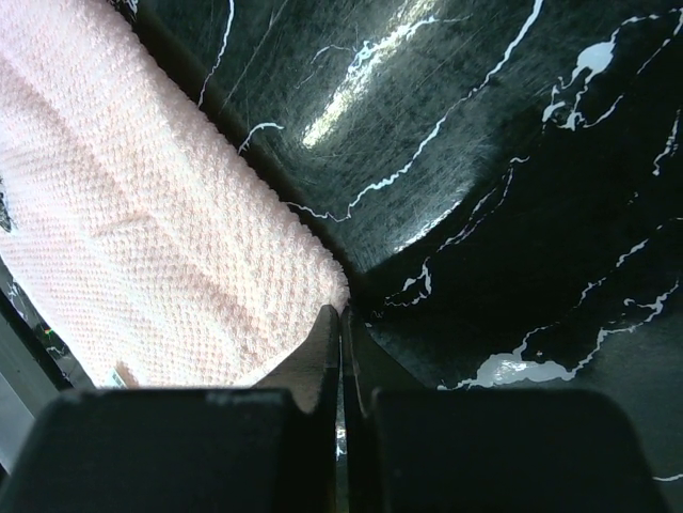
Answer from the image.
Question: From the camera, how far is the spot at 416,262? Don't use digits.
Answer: five inches

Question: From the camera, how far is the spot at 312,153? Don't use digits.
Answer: five inches

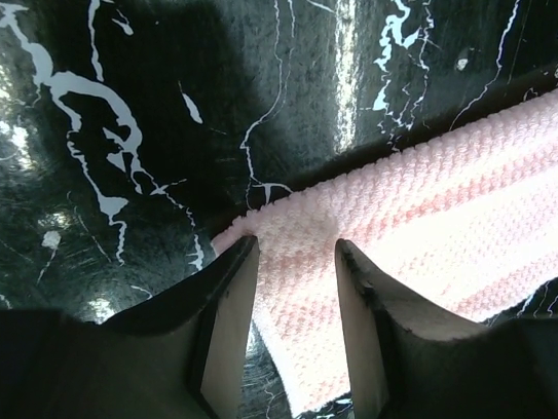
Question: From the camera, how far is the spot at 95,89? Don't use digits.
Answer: four inches

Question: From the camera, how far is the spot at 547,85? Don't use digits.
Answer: seven inches

